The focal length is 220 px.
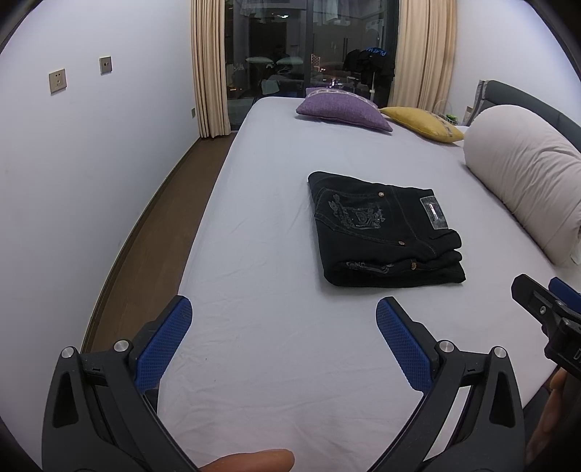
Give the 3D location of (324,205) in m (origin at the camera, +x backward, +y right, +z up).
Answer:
(-0.413, 0.071, 0.056)

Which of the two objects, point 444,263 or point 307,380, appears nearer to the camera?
point 307,380

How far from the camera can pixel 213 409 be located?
0.649 feet

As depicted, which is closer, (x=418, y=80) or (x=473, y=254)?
(x=473, y=254)

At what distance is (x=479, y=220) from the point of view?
1.545 feet

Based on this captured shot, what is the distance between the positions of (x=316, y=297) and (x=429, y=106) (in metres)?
3.286

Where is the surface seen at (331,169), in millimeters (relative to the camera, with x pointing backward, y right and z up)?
(-578, 122, 177)

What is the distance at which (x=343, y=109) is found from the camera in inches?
32.69

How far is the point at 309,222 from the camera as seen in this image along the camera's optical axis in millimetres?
433

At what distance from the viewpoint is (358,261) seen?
31.3 centimetres

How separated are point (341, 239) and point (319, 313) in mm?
119

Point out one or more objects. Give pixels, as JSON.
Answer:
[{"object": "wall", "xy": [73, 181]}]

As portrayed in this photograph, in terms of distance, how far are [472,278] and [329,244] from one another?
0.328m

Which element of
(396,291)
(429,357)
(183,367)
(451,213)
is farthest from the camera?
(451,213)

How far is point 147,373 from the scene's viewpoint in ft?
0.217

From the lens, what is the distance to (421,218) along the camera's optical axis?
1.371ft

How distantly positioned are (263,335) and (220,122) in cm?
247.6

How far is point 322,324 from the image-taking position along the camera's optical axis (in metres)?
0.291
